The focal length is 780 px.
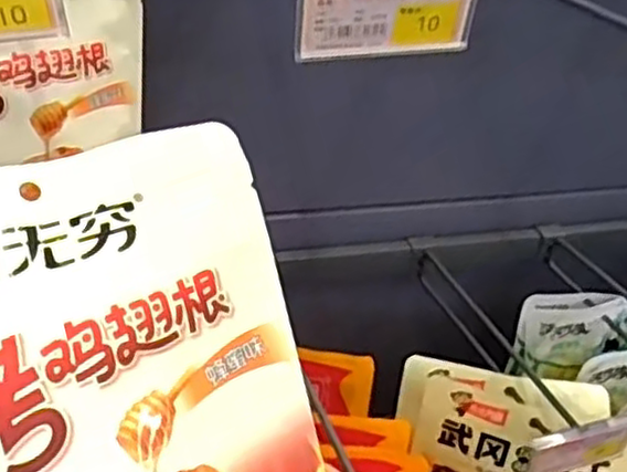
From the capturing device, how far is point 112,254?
280 mm

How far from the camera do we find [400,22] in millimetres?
338

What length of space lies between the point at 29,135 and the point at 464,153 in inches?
16.75

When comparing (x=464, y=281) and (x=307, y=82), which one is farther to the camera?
(x=464, y=281)

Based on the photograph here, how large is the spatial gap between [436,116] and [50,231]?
520 mm

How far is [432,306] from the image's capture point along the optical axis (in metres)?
0.79

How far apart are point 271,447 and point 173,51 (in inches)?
16.14

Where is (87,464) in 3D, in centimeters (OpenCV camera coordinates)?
(-7.6, 7.7, 26.1)

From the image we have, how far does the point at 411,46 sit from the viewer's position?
35.0cm

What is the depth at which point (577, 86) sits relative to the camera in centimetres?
71.4

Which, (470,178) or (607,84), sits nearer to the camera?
(607,84)

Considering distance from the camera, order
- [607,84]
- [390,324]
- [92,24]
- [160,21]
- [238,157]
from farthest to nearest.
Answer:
1. [390,324]
2. [607,84]
3. [160,21]
4. [92,24]
5. [238,157]

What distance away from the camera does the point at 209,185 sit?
0.30 metres

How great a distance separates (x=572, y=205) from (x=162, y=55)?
43.8 cm

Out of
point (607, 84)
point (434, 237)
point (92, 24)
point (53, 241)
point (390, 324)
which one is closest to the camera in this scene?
point (53, 241)

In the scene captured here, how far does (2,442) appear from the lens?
0.836 feet

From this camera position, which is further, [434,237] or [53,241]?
[434,237]

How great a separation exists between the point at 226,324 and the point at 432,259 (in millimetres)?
472

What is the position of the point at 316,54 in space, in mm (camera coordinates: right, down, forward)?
(1, -80, 340)

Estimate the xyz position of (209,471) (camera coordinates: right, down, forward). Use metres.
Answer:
(-0.038, 0.086, 0.287)

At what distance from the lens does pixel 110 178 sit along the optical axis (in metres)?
0.29

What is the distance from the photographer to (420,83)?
71.2 cm
